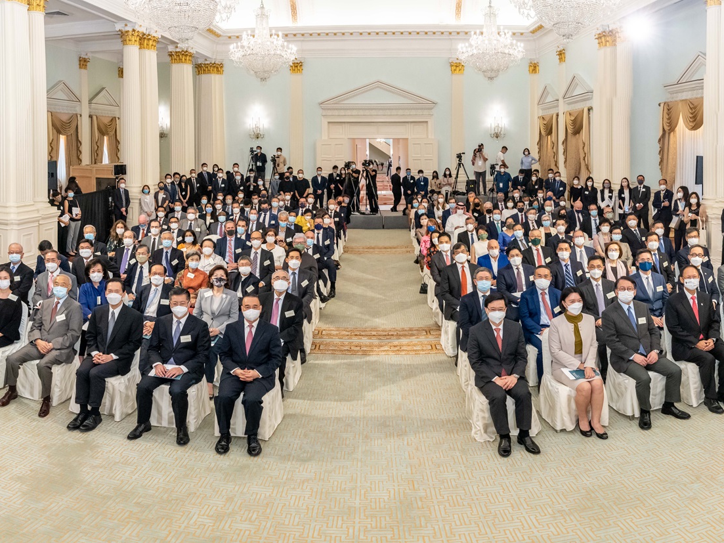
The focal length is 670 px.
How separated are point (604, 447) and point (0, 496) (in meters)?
4.84

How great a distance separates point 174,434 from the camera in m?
6.24

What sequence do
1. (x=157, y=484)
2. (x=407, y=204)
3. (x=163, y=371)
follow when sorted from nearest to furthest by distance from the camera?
(x=157, y=484)
(x=163, y=371)
(x=407, y=204)

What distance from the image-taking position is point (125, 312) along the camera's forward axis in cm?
671

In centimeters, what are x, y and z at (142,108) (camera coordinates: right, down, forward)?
(-542, -403, 1683)

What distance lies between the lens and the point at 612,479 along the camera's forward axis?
204 inches

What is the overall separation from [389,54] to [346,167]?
544cm

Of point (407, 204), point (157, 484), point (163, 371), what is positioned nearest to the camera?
point (157, 484)

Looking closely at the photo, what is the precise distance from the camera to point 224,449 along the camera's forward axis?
5862 millimetres

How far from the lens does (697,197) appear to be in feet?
40.5

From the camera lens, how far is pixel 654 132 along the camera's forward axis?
52.4 feet

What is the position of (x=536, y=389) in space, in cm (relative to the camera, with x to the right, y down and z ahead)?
(189, 127, 718)

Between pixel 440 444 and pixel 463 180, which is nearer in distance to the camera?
pixel 440 444

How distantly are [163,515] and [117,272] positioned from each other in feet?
18.7

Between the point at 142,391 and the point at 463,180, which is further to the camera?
the point at 463,180

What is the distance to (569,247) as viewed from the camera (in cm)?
872

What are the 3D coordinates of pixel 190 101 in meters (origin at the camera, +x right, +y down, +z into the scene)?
(-5.12, -5.08, 20.26)

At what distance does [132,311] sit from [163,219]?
270 inches

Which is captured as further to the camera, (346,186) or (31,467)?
(346,186)

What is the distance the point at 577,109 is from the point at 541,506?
53.2 ft

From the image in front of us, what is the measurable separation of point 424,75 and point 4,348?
60.3 ft

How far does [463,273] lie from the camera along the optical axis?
865 centimetres

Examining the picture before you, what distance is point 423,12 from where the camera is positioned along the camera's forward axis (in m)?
22.7
